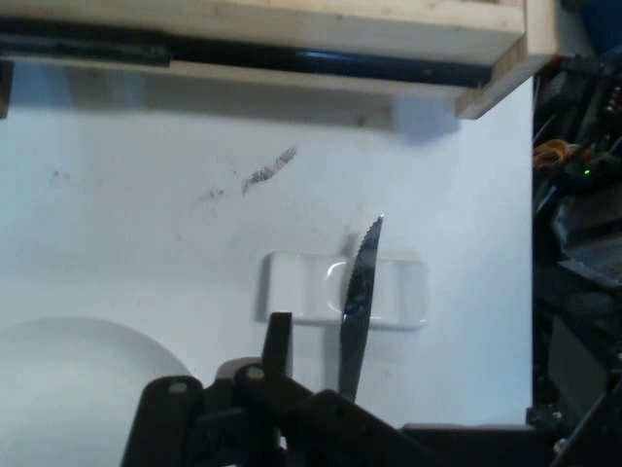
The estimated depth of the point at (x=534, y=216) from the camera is 76.0 cm.
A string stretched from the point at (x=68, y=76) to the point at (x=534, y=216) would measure 58.5 cm.
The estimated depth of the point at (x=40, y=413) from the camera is 34.9 cm.
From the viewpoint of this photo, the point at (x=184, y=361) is 36.9 cm away.
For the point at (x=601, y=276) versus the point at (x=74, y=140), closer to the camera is the point at (x=74, y=140).
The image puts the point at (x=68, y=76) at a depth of 38.8 cm.
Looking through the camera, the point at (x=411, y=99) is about 42.0 cm away.
